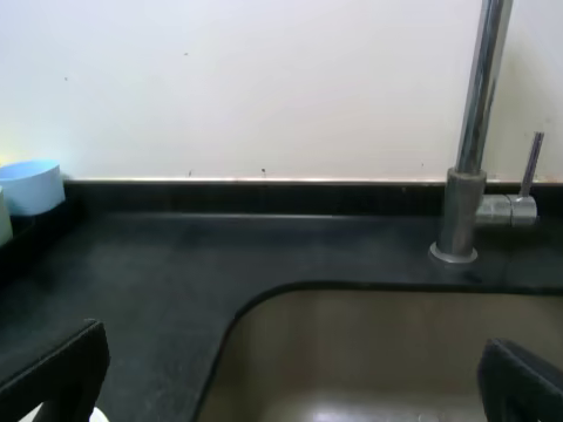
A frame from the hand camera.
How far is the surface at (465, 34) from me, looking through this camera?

I'd say 381 millimetres.

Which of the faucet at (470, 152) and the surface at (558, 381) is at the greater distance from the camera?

Probably the faucet at (470, 152).

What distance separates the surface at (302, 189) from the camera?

It's 451 millimetres away.

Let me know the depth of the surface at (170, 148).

I'd say 473 millimetres.

